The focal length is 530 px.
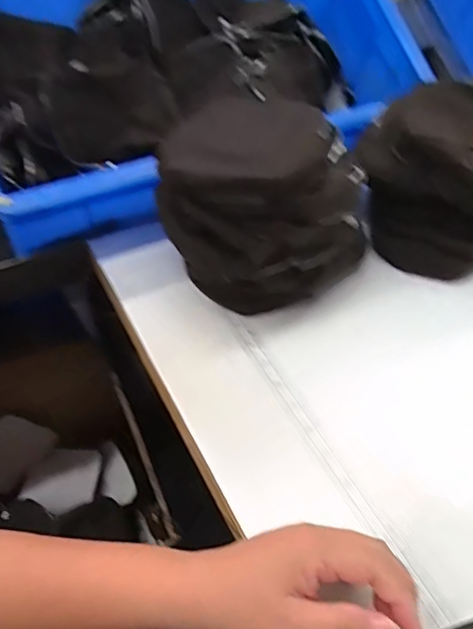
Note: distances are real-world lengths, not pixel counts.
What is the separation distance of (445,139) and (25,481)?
2.489ft

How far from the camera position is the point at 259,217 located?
430 millimetres

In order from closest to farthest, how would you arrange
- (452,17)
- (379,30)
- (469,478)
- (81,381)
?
(469,478)
(379,30)
(81,381)
(452,17)

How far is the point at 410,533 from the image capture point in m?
0.375

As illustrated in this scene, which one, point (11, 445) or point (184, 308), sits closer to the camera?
point (184, 308)

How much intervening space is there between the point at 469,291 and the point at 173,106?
0.399 meters

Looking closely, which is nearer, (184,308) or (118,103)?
(184,308)

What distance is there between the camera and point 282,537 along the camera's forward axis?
310 millimetres

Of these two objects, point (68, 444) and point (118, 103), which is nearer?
point (118, 103)

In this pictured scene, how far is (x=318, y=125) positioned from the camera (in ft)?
1.543

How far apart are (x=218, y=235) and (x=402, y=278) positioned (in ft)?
0.668

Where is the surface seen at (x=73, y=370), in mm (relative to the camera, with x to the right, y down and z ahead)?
(-240, 84, 784)

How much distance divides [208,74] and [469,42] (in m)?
0.560

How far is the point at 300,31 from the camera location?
2.391 feet

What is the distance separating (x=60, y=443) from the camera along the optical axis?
848 mm

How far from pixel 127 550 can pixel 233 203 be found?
265mm

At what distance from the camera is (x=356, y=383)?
1.516ft

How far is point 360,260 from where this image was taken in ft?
1.801

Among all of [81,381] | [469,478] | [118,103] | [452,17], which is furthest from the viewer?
[452,17]

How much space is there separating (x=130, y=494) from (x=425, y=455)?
554 millimetres

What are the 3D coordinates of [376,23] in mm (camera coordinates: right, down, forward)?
(176, -363, 702)

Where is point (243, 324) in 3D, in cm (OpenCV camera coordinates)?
(0.6, 1.1, 50.7)

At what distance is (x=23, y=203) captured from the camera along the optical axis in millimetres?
498
